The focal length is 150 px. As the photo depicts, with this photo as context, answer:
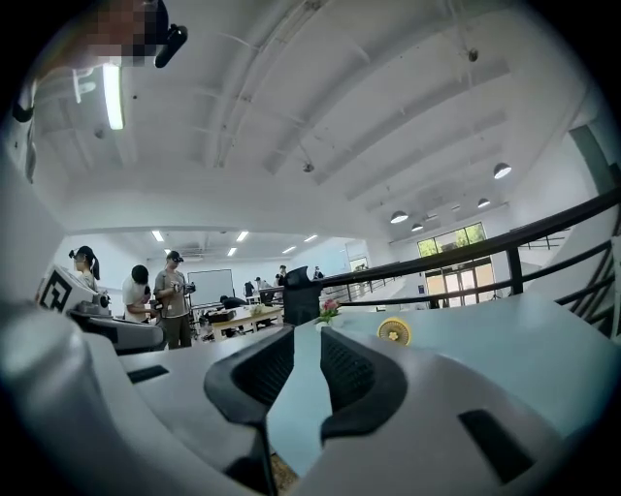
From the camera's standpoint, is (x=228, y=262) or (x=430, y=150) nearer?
(x=430, y=150)

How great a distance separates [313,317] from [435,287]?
6915mm

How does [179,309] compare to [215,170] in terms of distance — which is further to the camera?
[215,170]

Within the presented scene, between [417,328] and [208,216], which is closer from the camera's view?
[417,328]

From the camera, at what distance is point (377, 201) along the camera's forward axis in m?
5.03

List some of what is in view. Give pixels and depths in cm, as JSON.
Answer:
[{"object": "fan", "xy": [393, 330], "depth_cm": 27.9}]

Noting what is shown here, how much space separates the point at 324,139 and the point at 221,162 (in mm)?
2039

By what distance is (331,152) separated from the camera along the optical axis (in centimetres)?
294.3

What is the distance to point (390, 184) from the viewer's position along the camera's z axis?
4094mm

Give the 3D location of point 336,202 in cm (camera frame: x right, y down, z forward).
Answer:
(79.1, -151.1, 430.9)

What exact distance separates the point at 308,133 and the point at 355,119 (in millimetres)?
979

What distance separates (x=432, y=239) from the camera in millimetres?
4872

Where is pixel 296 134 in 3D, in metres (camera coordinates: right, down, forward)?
(-0.252, -2.159, 2.244)

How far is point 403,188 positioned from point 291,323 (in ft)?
17.43

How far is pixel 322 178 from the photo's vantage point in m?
3.72

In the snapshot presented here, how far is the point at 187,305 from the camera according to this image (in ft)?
5.40

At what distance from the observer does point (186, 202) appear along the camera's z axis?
75.68 inches

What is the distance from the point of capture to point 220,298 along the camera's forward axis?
3003 mm
